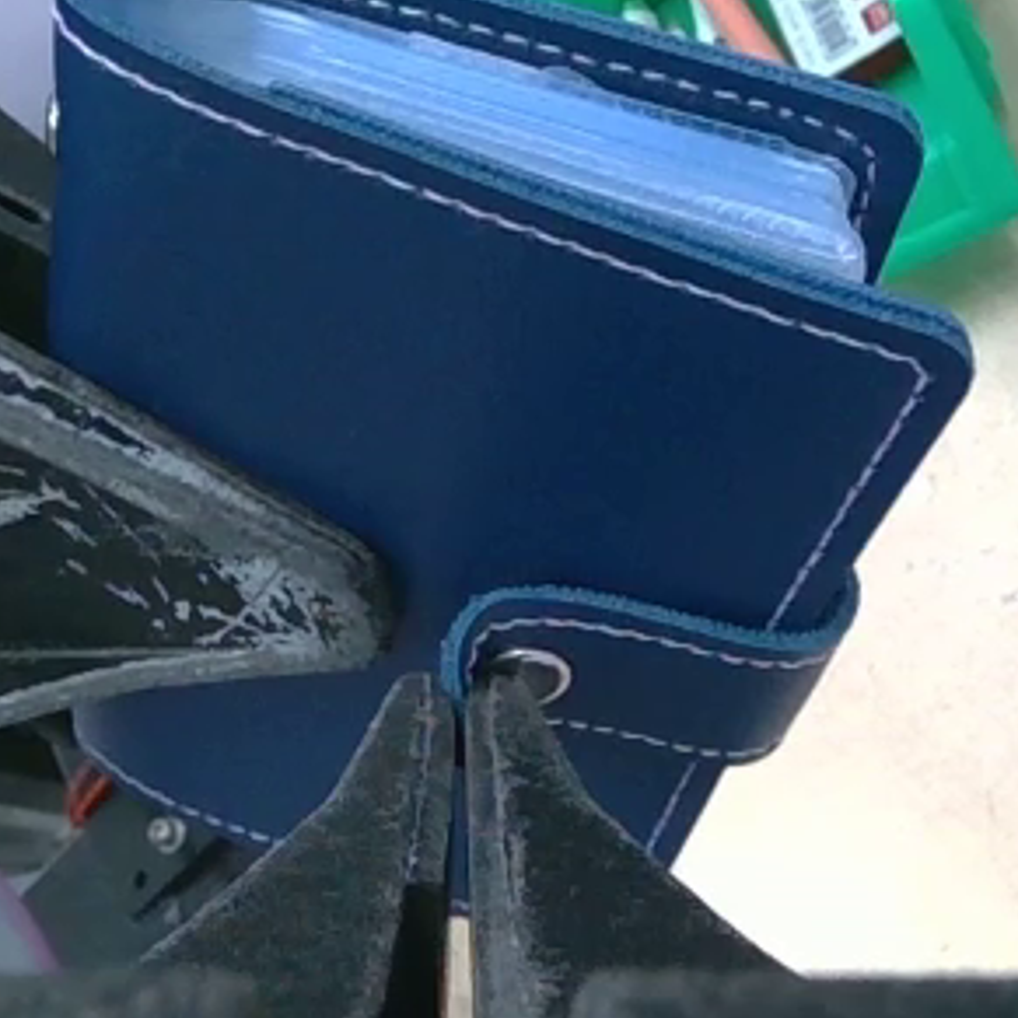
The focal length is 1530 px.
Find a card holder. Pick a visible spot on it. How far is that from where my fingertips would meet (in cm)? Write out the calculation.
Where the fingertips would meet: at (459, 701), depth ≈ 15.0 cm
Card holder: at (606, 418), depth ≈ 12.6 cm
Ahead = object depth - fingertip depth = 12.6 - 15.0 = -2.4 cm
Right of the fingertips ≈ 1.2 cm
Down from the fingertips ≈ -2.6 cm
Straight-line distance = sqrt(ahead^2 + right^2 + down^2) = sqrt((-2.4)^2 + 1.2^2 + (-2.6)^2) = 3.7 cm
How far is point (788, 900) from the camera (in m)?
0.419
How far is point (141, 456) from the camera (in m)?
0.140
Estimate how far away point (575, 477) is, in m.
0.131
